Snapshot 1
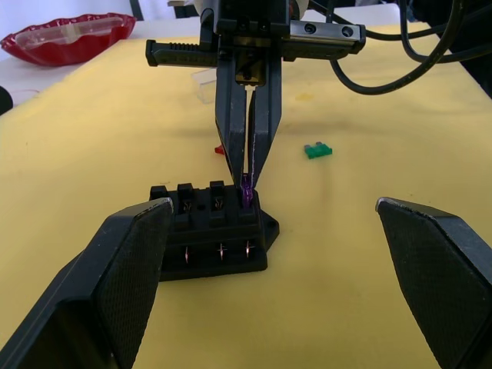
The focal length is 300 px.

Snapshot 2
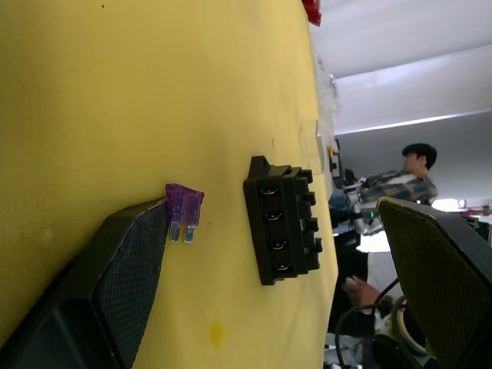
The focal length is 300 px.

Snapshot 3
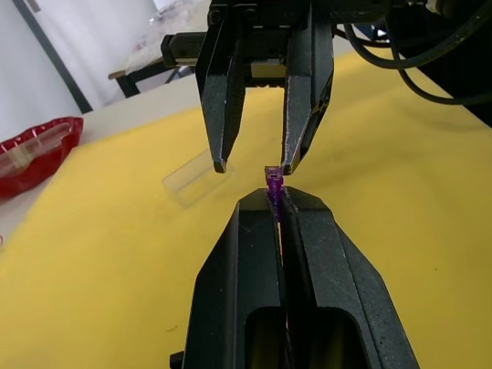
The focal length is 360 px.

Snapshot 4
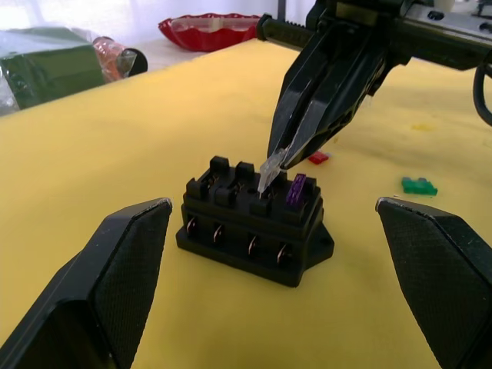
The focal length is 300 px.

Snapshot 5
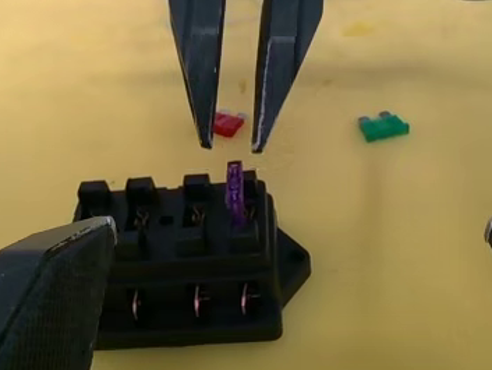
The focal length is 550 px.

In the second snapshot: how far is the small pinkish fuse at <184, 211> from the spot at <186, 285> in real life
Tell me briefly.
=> Just about 2.5 centimetres.
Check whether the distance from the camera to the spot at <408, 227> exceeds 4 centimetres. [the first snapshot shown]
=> Yep.
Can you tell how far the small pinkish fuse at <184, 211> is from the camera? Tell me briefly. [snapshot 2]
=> Looks like 10.2 centimetres.
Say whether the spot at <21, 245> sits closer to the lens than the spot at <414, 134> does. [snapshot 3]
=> Nope.
